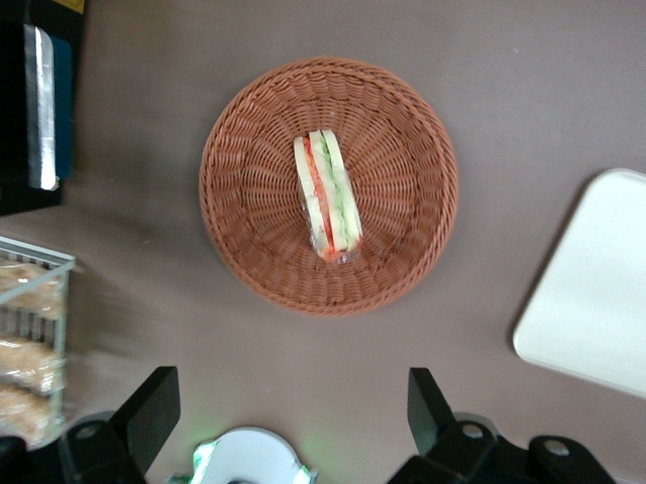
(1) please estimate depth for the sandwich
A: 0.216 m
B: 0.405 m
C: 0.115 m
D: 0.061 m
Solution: B
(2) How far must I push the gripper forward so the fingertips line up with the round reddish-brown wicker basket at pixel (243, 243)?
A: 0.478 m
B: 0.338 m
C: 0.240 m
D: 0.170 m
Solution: B
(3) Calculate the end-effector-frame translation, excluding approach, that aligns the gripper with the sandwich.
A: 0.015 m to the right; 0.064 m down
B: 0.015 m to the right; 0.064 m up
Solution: B
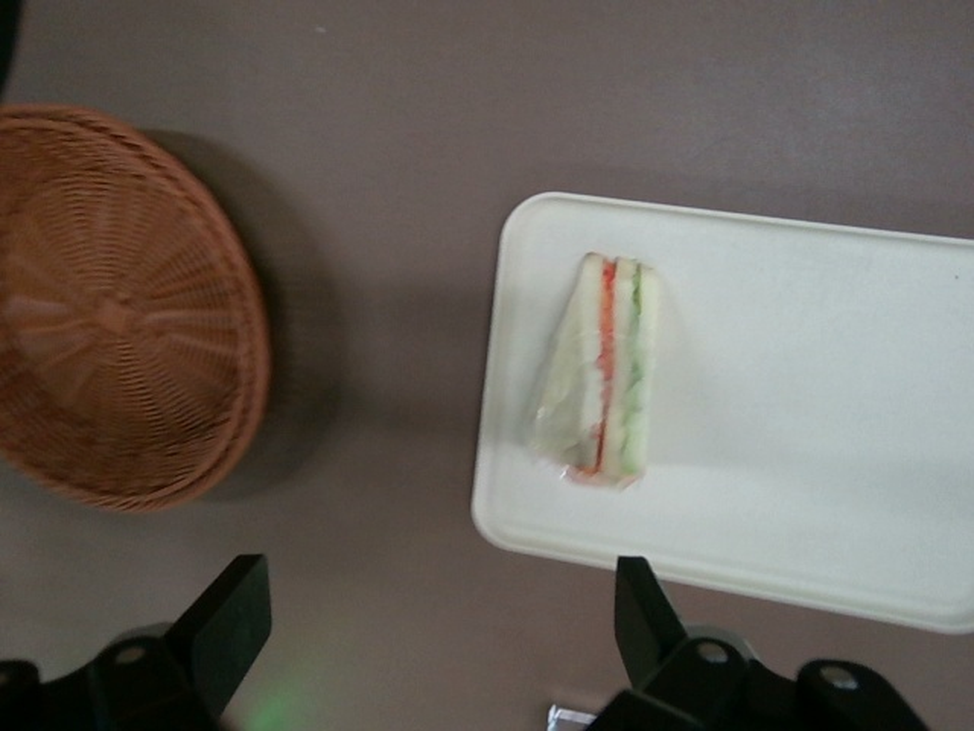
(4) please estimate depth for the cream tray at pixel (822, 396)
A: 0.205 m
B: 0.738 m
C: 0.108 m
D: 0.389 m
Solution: D
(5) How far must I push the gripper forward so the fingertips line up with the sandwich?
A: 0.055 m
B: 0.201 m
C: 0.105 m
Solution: B
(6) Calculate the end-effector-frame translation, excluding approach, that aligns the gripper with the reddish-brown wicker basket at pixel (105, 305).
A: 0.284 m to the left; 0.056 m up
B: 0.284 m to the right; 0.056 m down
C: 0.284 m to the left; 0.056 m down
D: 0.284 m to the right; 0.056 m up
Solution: A
